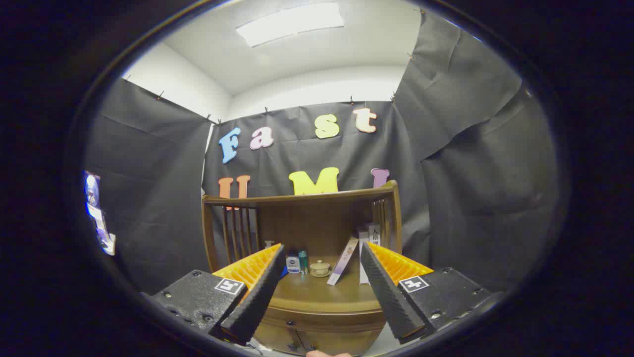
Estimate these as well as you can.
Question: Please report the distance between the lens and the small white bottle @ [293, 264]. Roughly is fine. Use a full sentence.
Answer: From the lens, the small white bottle @ [293, 264] is about 0.62 metres away.

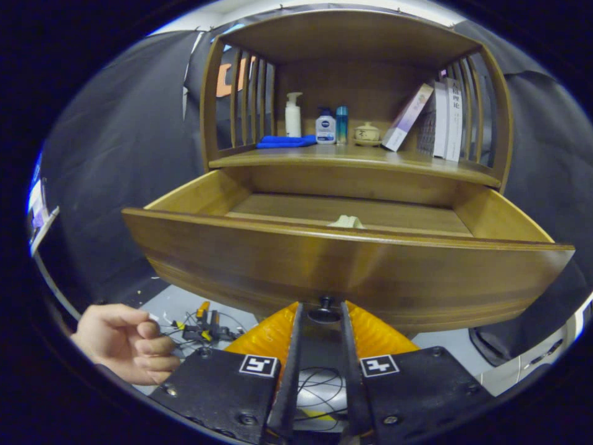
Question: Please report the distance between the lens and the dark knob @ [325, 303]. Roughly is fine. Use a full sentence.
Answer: From the lens, the dark knob @ [325, 303] is about 0.14 metres away.

